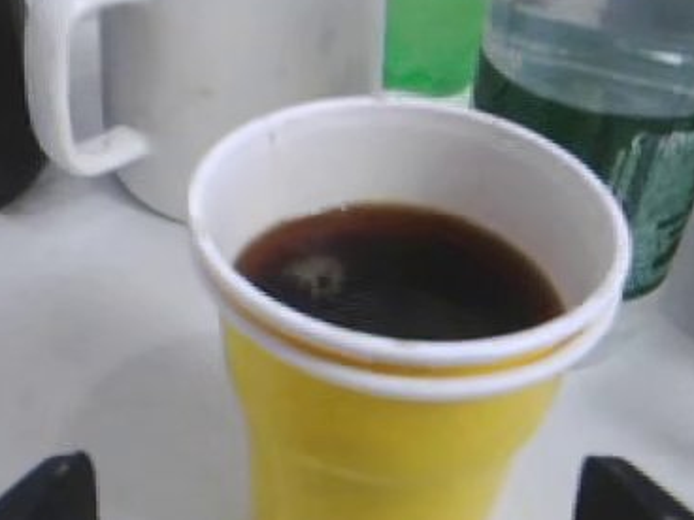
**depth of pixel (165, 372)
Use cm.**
about 23.3 centimetres

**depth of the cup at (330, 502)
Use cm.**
about 15.7 centimetres

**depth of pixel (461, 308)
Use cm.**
about 17.0 centimetres

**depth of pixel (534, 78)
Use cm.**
about 20.4 centimetres

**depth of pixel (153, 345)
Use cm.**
about 24.1 centimetres

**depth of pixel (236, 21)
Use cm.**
about 24.7 centimetres

